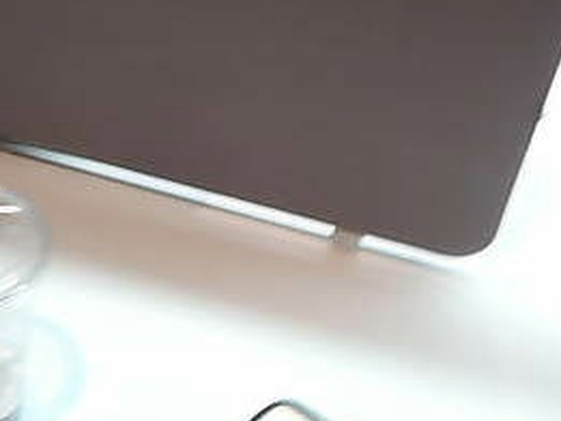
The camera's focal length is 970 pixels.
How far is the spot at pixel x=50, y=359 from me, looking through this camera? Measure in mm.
It's 624 mm away.
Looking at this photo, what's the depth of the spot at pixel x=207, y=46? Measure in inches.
Close to 25.6 in.
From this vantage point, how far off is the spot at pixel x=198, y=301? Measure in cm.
About 68.2 cm.
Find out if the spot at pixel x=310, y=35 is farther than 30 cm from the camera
Yes.
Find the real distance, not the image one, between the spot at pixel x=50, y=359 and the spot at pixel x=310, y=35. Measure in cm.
Close to 26.5 cm.
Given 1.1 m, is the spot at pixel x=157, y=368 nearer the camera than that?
Yes.
